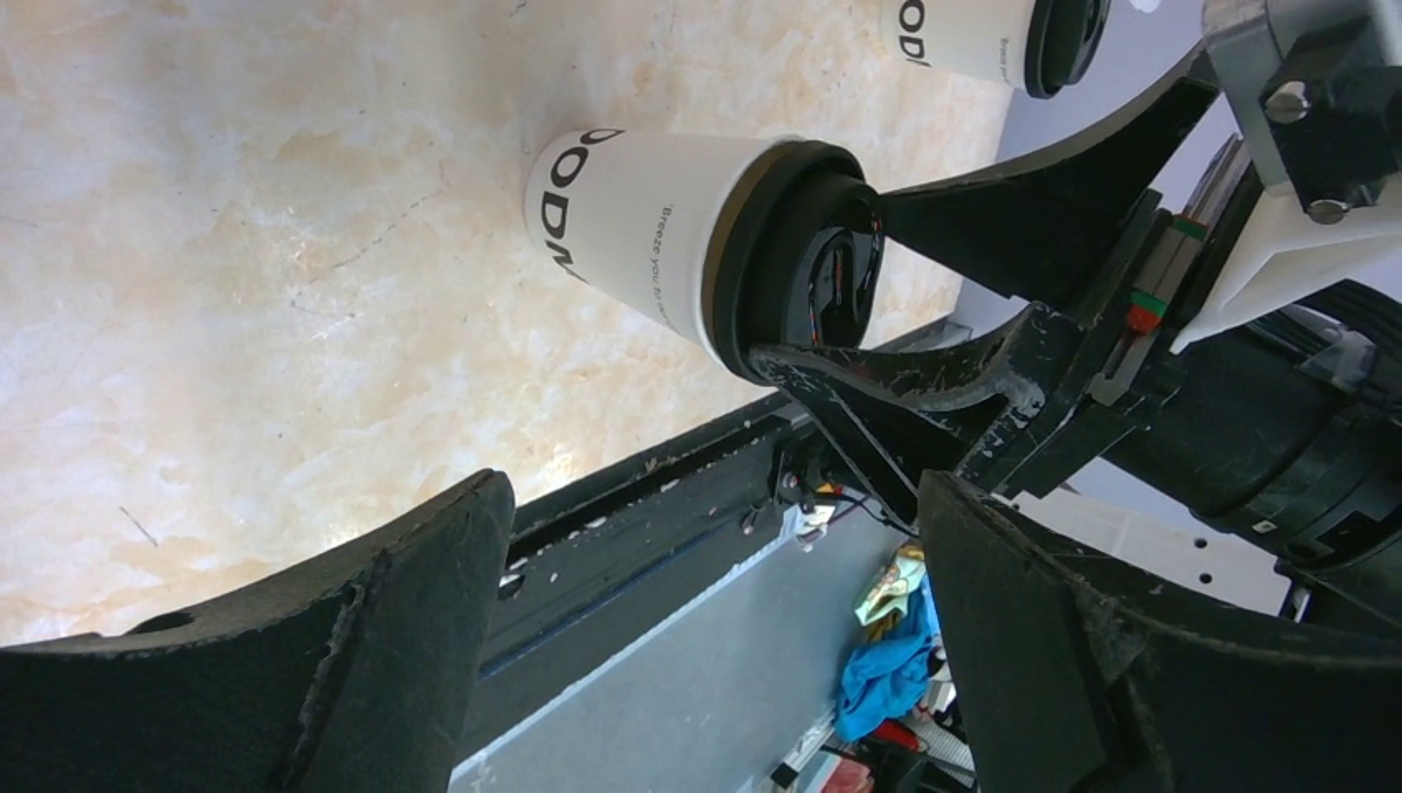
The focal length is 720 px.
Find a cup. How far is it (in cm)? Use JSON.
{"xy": [1019, 42], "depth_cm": 40.8}
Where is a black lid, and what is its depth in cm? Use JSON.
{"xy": [801, 256], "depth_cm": 22.9}
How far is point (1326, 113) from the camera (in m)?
0.106
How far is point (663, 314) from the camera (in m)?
0.266
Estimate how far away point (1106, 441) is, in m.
0.166
